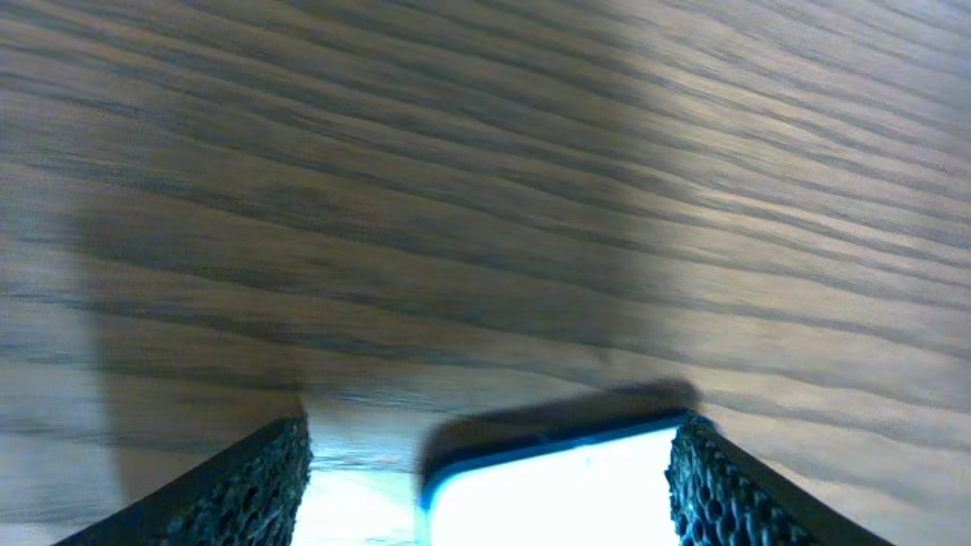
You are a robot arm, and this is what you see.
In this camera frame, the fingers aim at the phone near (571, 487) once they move down.
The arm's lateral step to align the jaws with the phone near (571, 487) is 0.02 metres right.
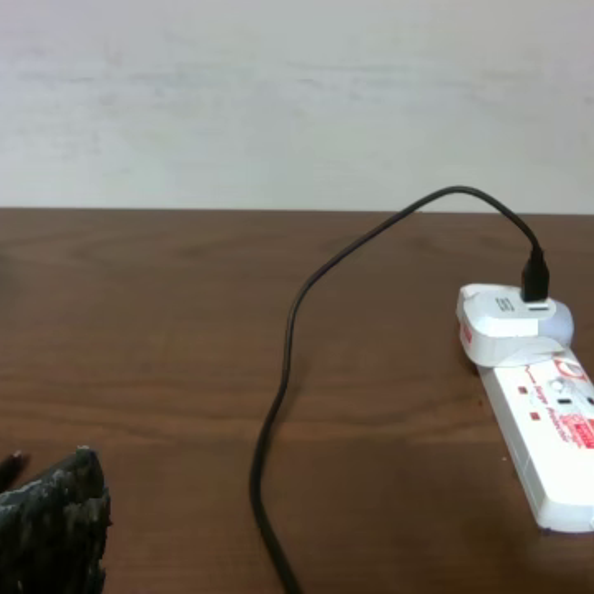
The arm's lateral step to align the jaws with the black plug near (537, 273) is 0.11 metres right.
